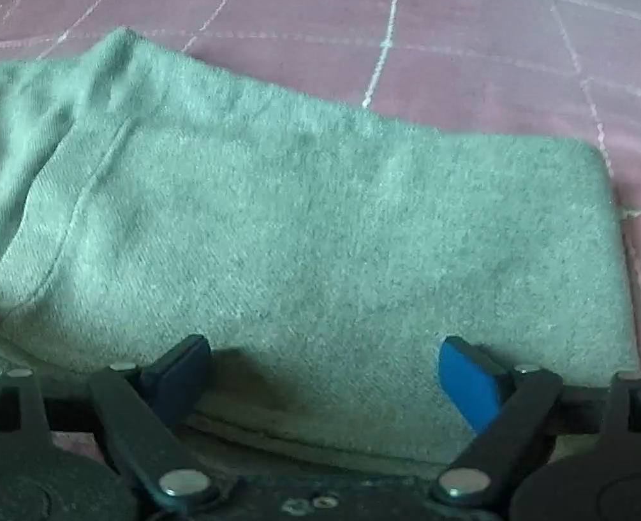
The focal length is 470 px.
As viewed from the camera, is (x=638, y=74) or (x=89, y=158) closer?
(x=89, y=158)

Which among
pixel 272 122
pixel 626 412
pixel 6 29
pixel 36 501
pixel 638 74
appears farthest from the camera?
pixel 6 29

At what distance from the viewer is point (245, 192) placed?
19.9 cm

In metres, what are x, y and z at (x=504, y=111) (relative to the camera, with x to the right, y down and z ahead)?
(0.110, -0.089, 0.262)

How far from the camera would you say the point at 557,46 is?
31.5cm

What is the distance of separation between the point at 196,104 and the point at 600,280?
221 millimetres

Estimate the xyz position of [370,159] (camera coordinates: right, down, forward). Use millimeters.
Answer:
(22, -44, 205)

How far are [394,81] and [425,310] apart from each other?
171 millimetres

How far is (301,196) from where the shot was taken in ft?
0.647

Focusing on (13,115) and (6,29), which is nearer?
(13,115)

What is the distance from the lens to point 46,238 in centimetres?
18.9

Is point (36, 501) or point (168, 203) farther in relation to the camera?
point (168, 203)

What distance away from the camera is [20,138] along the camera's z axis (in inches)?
9.62

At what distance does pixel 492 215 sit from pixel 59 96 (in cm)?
27.0

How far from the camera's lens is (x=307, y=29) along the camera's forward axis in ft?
1.065

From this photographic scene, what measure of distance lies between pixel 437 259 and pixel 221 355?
0.282 feet

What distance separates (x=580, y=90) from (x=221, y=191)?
0.816 ft

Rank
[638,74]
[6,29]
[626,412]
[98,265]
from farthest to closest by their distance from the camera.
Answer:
[6,29] → [638,74] → [98,265] → [626,412]

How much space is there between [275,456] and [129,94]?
22.2 cm

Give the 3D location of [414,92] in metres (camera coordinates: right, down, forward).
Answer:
(0.057, -0.102, 0.273)

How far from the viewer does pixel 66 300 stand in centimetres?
17.3

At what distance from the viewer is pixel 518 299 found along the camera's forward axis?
0.166 metres

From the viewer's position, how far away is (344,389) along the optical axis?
0.150 m
